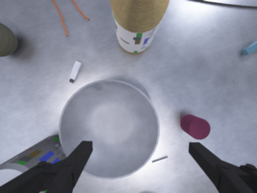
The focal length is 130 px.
Give the depth of the plug at <75, 71> relative to the camera. (in mm)
Roughly 248 mm from the viewpoint.
What depth would a depth sensor at the camera report for the cylinder at <195, 126> (mm)?
About 223 mm from the camera.
please estimate depth for the bowl at <111, 127>
(in mm)
It's roughly 257 mm from the lens.
